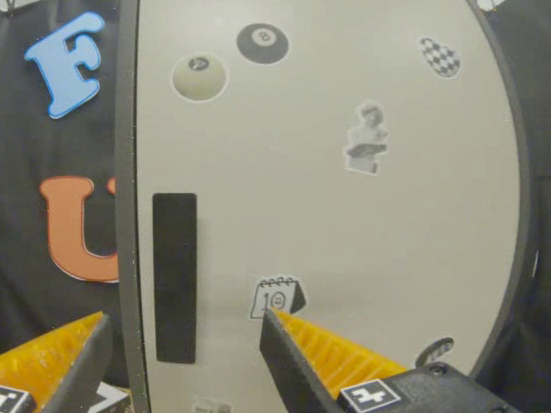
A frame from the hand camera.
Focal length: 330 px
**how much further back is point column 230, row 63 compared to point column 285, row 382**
approximately 12.2 cm

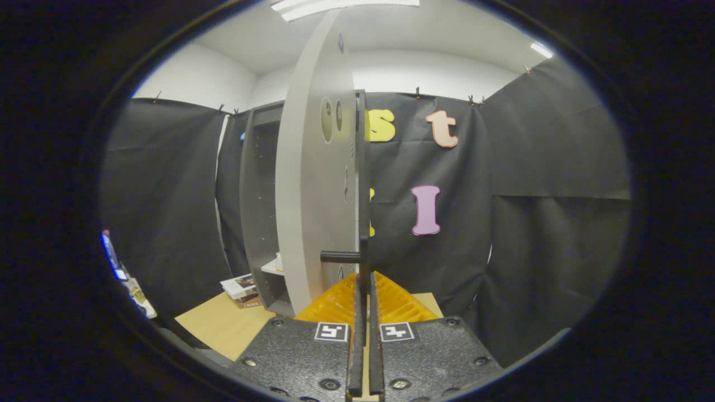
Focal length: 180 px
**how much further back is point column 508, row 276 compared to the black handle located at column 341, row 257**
approximately 59.3 cm

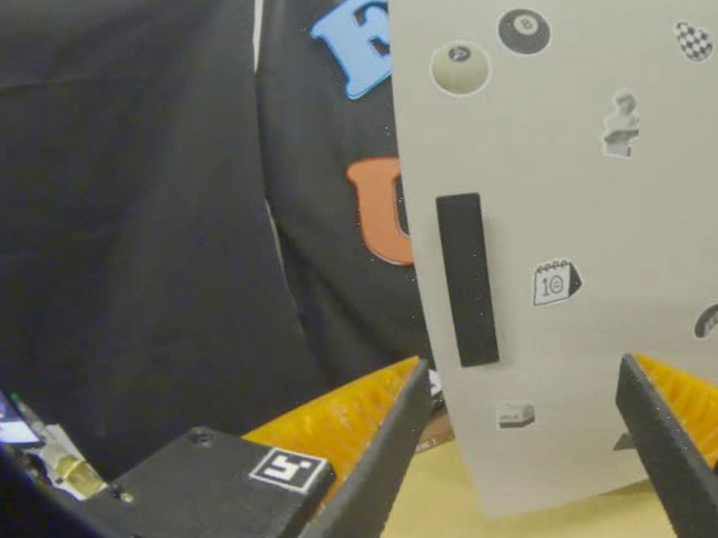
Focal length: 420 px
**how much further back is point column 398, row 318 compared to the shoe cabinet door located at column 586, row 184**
approximately 83.6 cm

